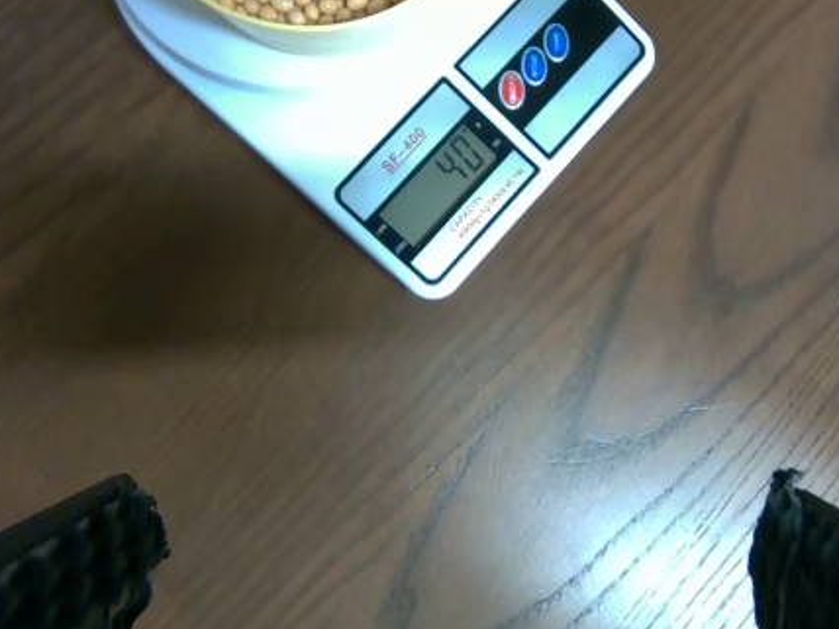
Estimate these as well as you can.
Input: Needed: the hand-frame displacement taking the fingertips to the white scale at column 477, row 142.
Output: 1cm to the right; 1cm up; 19cm forward
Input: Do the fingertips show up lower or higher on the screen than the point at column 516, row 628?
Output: higher
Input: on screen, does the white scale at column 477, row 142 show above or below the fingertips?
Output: above
